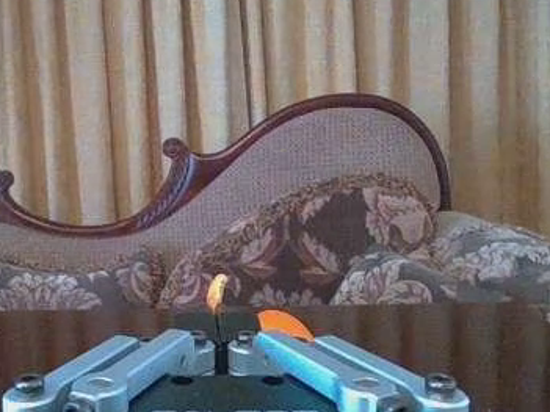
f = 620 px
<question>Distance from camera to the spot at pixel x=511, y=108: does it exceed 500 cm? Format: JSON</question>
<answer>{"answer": false}</answer>
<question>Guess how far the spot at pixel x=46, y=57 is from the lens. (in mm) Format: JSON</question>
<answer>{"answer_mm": 2292}</answer>
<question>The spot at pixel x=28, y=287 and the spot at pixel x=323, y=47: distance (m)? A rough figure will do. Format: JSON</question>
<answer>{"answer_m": 1.43}</answer>
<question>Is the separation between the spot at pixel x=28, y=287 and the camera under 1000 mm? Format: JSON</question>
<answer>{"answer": false}</answer>
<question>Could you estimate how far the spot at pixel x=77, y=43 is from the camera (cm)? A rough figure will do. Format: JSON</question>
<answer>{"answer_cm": 230}</answer>
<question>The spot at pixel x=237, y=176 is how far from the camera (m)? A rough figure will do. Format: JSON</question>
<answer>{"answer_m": 1.86}</answer>
